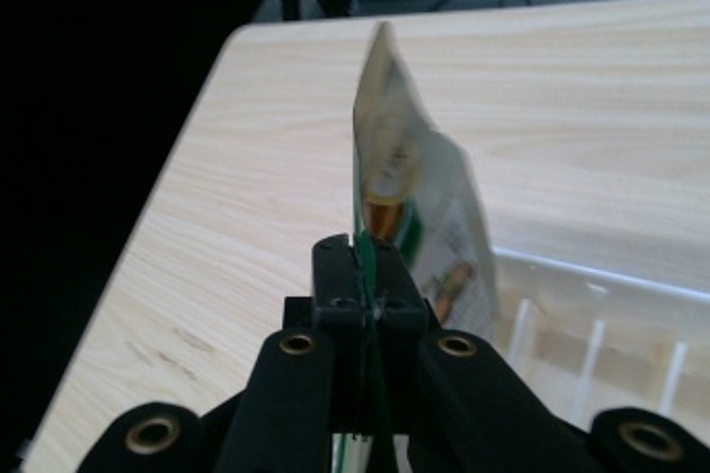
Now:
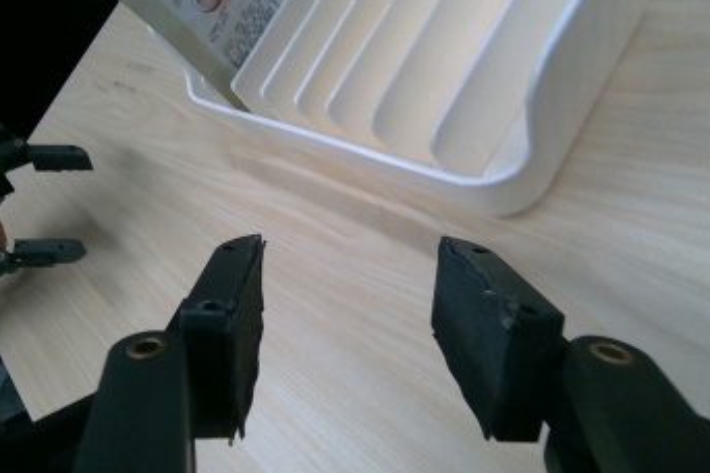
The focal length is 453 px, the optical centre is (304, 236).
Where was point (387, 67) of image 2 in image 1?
out of view
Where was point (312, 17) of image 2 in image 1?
out of view
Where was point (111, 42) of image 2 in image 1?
[139, 285]
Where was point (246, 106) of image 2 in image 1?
out of view
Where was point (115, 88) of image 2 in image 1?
[161, 361]
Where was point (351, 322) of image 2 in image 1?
out of view
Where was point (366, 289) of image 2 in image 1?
out of view
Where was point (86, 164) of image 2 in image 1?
out of view
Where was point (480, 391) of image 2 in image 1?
on the gripper
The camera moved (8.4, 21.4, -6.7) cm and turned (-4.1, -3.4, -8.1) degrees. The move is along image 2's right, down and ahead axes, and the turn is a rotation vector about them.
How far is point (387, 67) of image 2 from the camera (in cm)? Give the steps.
In image 1: out of view, so can't triangulate
Depth ≈ 21.4 cm
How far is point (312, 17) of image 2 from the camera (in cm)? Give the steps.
In image 1: out of view, so can't triangulate
Depth ≈ 23.3 cm
